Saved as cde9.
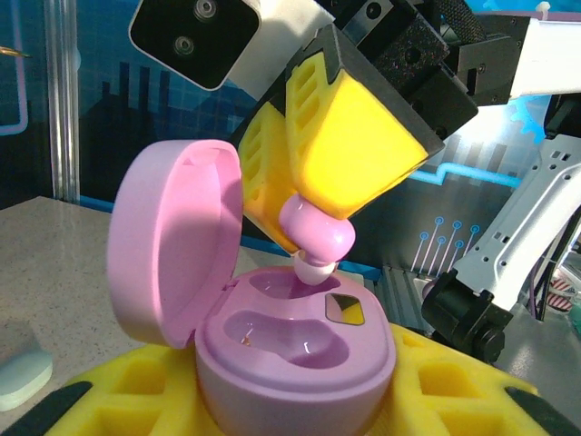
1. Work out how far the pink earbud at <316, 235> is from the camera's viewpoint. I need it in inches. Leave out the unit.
3.4
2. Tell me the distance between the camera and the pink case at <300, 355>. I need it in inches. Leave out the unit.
2.7
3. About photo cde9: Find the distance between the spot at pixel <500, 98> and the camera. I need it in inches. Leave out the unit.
9.5
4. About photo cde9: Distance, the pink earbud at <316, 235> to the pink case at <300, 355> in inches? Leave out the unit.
1.1
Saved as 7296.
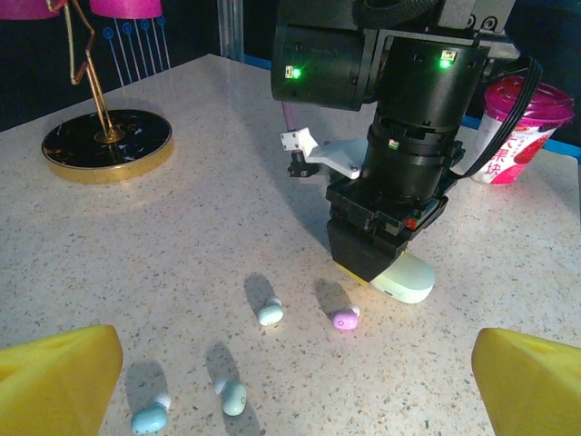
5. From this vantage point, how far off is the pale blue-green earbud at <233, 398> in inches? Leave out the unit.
9.0
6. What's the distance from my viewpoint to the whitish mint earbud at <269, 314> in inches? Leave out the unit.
11.0
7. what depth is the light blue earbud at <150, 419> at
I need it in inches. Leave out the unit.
8.6
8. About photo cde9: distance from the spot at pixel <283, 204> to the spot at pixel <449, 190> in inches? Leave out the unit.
26.1
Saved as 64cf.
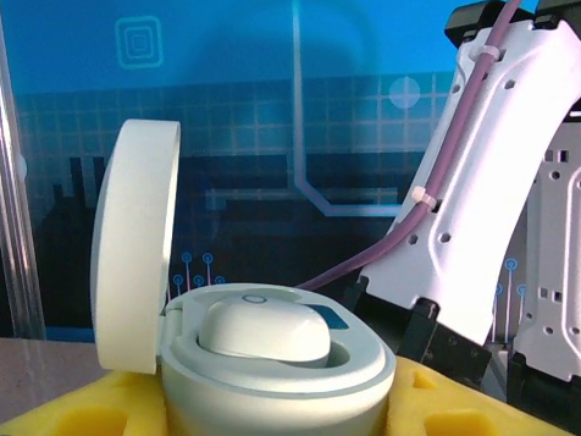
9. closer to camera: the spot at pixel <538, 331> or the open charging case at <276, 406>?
open charging case at <276, 406>
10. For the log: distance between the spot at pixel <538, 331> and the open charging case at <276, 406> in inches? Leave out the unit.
14.5
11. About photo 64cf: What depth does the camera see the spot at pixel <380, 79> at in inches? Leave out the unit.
26.8
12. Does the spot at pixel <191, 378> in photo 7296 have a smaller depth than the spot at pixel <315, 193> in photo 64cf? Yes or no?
Yes.
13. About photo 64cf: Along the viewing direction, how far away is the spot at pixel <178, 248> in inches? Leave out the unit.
30.7
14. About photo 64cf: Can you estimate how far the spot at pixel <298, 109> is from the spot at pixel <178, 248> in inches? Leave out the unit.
11.7
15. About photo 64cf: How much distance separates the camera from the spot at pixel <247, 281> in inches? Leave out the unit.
30.4
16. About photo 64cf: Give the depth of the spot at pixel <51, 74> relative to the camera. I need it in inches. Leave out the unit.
29.6
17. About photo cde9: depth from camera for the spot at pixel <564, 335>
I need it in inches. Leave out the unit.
25.3
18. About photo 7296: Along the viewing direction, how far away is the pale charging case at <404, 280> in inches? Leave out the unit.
11.6
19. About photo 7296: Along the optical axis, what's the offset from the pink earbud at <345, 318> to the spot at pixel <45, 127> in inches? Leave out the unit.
8.5
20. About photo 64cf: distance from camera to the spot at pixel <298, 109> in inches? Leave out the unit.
27.7
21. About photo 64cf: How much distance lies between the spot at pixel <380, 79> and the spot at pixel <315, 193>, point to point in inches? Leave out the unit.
7.4
